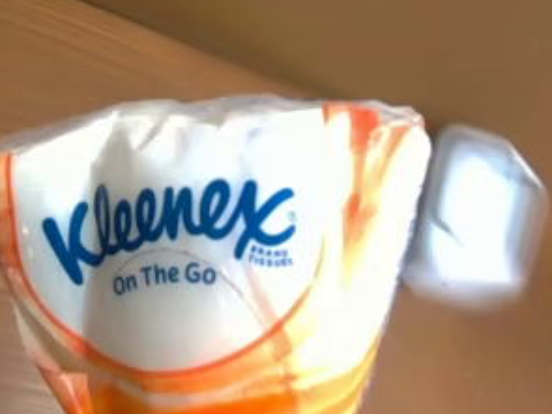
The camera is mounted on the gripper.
distance from camera to the point at [296, 38]:
57.9 cm
closer one (the point at [6, 375], the point at [158, 17]):
the point at [6, 375]
viewer distance to the point at [545, 298]:
65.3 cm
range to the point at [244, 32]:
58.1 cm
distance camera to the point at [369, 17]:
54.4 cm
the point at [545, 298] / the point at [369, 17] distance:
34.1 cm
